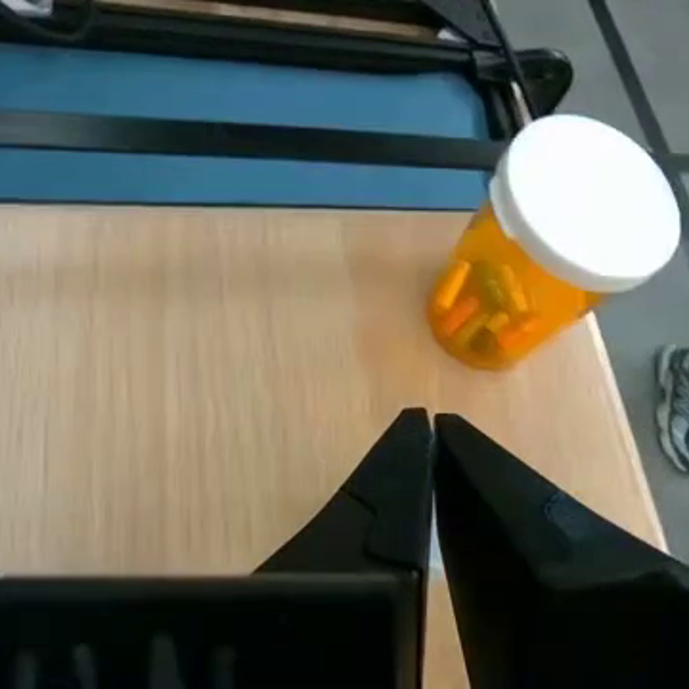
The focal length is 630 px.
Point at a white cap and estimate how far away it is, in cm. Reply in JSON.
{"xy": [580, 190], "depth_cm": 14.3}
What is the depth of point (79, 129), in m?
0.155
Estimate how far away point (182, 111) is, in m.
0.382
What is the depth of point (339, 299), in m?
0.191
